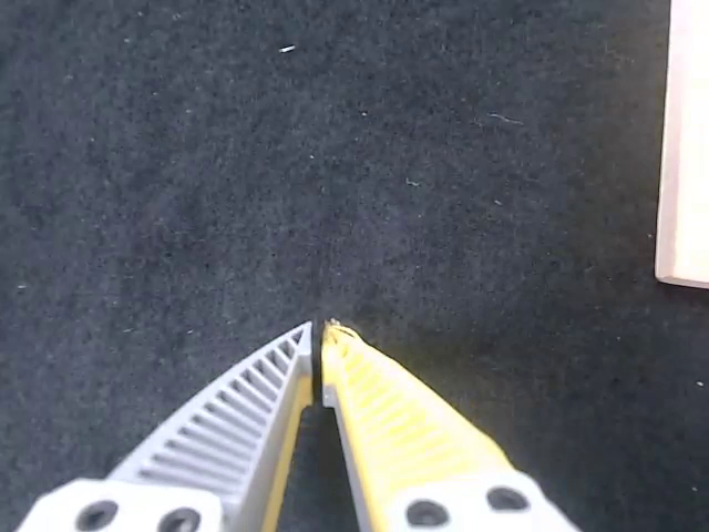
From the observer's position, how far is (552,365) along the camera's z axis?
0.134 metres

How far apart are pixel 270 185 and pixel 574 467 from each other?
11.0cm

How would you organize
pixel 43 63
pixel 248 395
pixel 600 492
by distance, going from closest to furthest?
pixel 248 395 → pixel 600 492 → pixel 43 63

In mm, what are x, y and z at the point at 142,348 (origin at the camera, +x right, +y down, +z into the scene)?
(-55, 24, 139)

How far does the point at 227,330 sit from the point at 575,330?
94 millimetres

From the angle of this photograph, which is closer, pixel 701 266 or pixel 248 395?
pixel 248 395

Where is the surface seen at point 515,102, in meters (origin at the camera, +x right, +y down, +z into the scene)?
(0.049, -0.045, 0.144)

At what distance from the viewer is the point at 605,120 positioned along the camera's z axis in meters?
0.143

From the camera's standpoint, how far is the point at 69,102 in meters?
0.149

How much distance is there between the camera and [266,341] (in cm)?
13.7

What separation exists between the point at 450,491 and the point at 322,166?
95mm

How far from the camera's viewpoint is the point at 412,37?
0.486 ft

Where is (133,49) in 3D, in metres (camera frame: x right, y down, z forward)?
(-0.062, -0.063, 0.151)

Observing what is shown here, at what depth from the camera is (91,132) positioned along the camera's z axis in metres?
0.147

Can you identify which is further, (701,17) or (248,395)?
(701,17)

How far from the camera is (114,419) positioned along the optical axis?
0.137 metres

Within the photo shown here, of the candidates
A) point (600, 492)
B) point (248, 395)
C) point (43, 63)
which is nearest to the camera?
point (248, 395)

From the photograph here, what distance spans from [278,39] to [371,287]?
78mm

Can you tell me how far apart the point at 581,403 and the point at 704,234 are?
55 mm

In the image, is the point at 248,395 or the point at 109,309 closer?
the point at 248,395

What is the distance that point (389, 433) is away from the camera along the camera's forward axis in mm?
90

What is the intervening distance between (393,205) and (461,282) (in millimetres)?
28

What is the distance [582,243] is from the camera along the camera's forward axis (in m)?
0.139
